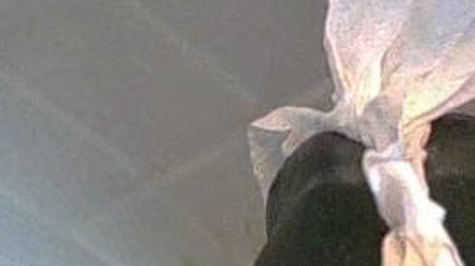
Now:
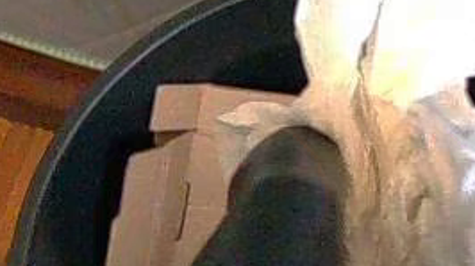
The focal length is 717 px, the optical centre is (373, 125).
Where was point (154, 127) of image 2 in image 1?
out of view
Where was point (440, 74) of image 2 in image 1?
moved
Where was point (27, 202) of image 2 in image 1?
out of view
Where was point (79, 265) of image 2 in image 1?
out of view
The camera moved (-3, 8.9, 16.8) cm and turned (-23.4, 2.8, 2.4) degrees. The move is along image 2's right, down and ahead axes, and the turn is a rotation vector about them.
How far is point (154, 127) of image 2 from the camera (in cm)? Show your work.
In image 1: out of view, so can't triangulate
Depth by eye ~ 39.8 cm
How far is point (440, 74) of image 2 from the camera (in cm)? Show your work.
In image 1: it moved, so can't triangulate
Depth by eye ~ 9.1 cm
